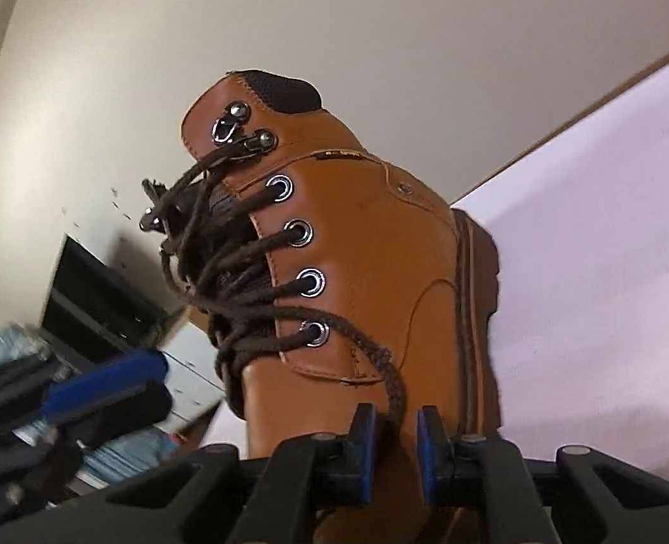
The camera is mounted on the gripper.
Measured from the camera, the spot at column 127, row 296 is 234 centimeters away.
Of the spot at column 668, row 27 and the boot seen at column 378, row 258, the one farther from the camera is the spot at column 668, row 27.
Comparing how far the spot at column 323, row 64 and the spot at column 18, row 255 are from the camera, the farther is the spot at column 18, row 255.
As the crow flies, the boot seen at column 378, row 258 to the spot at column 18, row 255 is 326 centimeters.
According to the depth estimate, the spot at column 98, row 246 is 242 centimeters from the camera.
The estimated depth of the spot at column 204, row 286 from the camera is 20 centimeters.
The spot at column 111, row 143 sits 196 centimeters from the camera.
